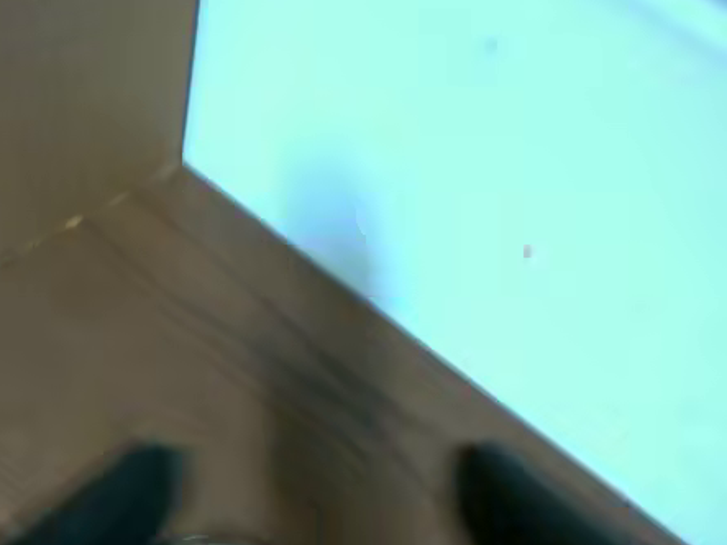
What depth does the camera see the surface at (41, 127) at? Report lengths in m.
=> 0.400 meters
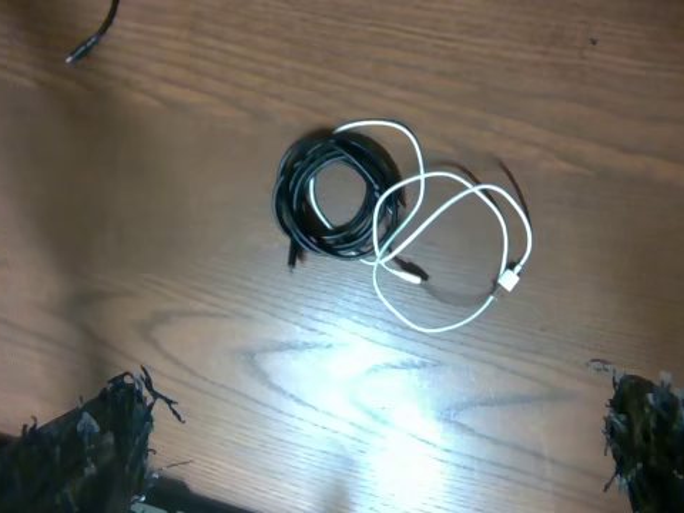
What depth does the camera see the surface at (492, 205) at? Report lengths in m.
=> 0.366 meters
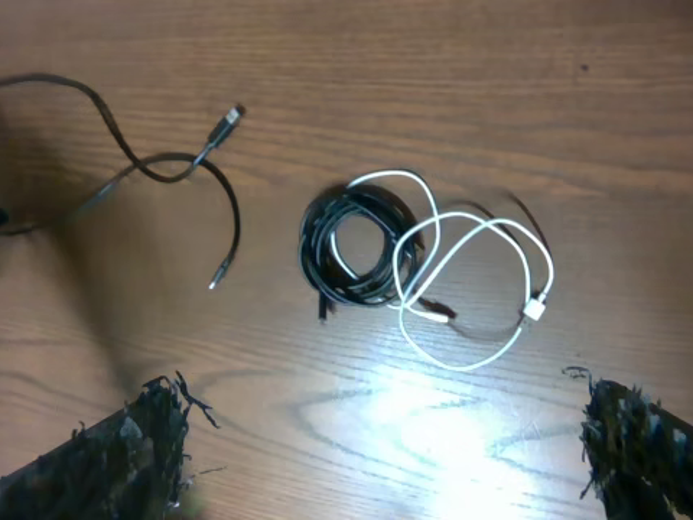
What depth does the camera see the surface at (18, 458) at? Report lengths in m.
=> 0.597 meters
